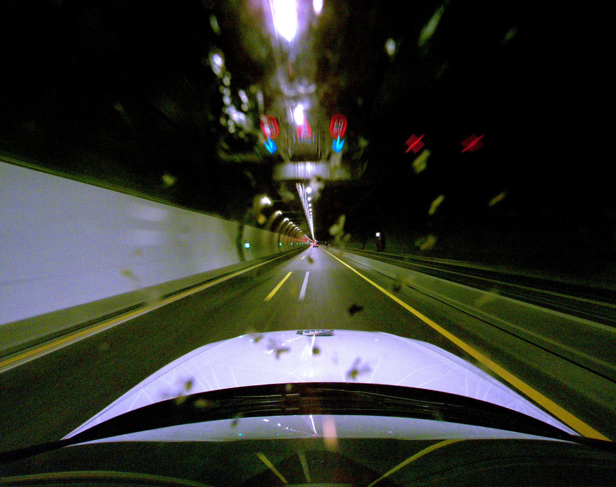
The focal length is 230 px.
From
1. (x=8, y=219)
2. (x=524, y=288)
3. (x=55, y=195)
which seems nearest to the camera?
(x=8, y=219)

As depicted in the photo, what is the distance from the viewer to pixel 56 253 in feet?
17.6

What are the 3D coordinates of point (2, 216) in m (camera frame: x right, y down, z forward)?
(-5.97, -0.48, 4.44)

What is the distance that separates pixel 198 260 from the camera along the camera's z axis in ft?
38.3

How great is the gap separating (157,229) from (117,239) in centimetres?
185

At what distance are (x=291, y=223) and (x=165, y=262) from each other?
33.6 m

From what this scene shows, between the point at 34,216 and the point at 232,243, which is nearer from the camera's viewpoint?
the point at 34,216

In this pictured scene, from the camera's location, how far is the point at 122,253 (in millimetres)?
7168

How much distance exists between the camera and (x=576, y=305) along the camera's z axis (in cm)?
524

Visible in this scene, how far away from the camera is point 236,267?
13.9 metres

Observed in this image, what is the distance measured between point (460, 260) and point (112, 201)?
1874cm

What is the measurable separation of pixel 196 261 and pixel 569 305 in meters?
13.2

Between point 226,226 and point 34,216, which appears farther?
point 226,226

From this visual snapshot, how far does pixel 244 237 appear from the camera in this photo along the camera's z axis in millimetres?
19606

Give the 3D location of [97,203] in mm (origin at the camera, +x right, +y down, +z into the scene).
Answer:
(-5865, -1027, 6290)

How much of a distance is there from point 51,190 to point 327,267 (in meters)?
11.5

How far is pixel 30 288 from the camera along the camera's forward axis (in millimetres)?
4751

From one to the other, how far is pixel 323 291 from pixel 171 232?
7.02 metres

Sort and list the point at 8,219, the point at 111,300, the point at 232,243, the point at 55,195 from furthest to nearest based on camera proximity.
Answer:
1. the point at 232,243
2. the point at 111,300
3. the point at 55,195
4. the point at 8,219

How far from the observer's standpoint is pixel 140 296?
21.3ft

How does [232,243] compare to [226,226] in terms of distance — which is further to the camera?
[232,243]

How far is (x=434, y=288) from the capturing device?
20.4 feet

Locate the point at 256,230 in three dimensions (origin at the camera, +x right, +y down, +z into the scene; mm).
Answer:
(-5631, -1158, 23225)
